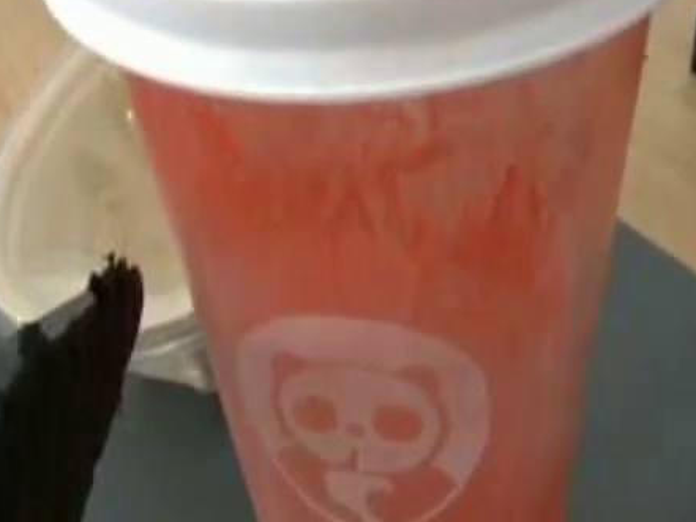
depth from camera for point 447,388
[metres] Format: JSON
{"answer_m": 0.102}

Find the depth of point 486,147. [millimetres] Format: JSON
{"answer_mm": 82}

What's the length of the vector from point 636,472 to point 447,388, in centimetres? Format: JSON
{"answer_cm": 17.3}

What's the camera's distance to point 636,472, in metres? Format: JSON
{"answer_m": 0.249}

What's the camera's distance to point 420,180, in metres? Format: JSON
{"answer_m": 0.083}

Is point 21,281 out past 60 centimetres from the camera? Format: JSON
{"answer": false}

